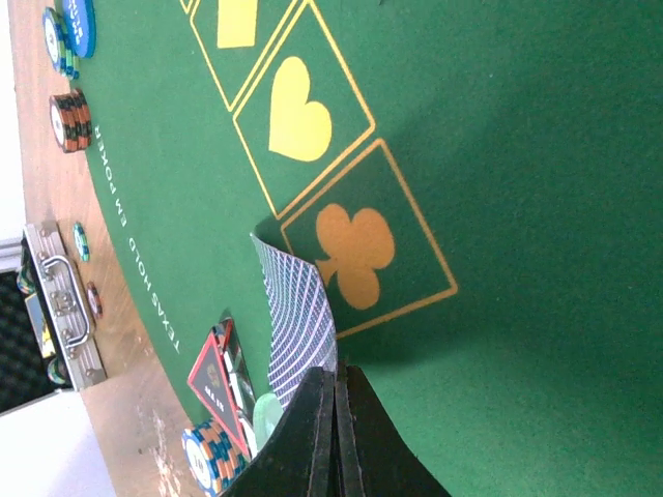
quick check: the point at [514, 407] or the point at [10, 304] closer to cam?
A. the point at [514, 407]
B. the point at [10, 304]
A
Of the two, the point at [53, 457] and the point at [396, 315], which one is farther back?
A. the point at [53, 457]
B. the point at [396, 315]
A
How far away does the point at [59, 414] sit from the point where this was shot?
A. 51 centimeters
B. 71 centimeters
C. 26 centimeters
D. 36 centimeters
B
